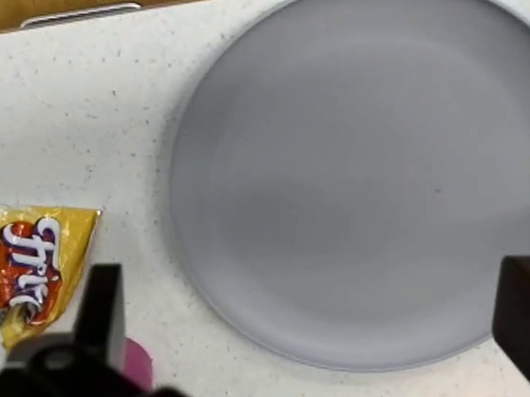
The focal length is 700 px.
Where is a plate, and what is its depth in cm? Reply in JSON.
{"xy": [383, 157], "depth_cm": 44.2}
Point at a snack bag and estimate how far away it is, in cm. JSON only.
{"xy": [3, 252], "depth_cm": 47.1}
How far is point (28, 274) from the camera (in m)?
0.467
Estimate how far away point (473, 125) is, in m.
0.429
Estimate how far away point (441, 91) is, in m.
0.424
